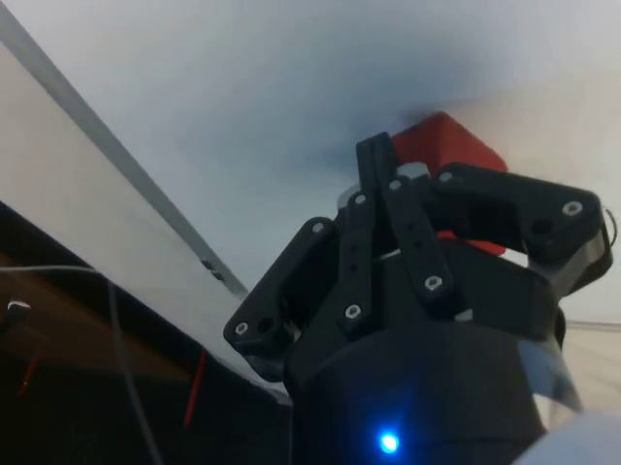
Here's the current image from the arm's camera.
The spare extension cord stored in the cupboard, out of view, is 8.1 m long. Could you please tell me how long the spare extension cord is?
The spare extension cord is 8.1 m long.
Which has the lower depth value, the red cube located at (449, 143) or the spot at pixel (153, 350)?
The red cube located at (449, 143).
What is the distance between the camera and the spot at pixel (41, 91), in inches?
12.2 in.
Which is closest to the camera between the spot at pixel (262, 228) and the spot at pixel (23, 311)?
The spot at pixel (262, 228).
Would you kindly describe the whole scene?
A black robotic gripper with jointed linkages reaches over a pale surface, with a red block partly hidden behind it. A grey strip runs diagonally across the left side, and a dark area with a thin cable is visible at the lower left.
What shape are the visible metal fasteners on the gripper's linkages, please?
The fasteners on the gripper's linkages look round.
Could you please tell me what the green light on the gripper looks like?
The light on the gripper is actually blue, and it appears as a small, bright glowing spot.
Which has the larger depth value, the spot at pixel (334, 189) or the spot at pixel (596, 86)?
The spot at pixel (334, 189).
